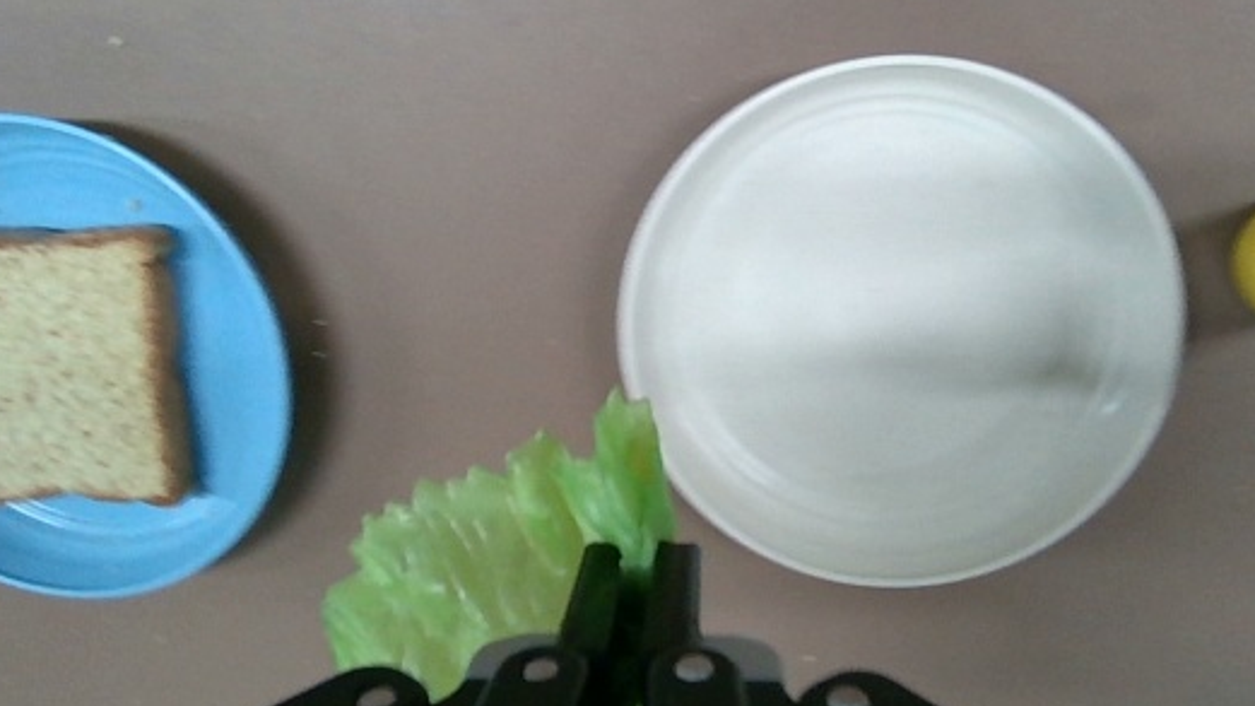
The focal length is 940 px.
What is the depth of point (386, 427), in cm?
38.5
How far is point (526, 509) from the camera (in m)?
0.164
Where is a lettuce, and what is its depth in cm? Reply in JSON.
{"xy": [468, 565], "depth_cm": 16.6}
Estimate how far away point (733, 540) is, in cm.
38.6
